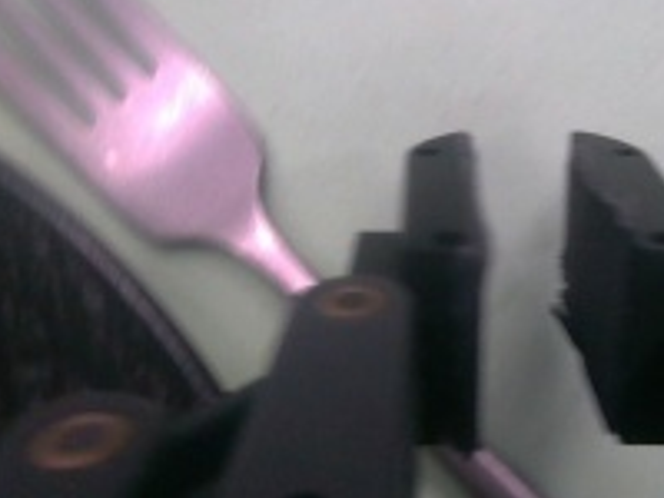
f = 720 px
So how far is the fork at (144,117) from the spot at (582,210)?
Answer: 2.6 inches
If you measured from the camera, would the spot at (625,207) or the fork at (144,117) be closer?
Answer: the spot at (625,207)
Report the depth value at the spot at (217,263).
Answer: 4.5 inches
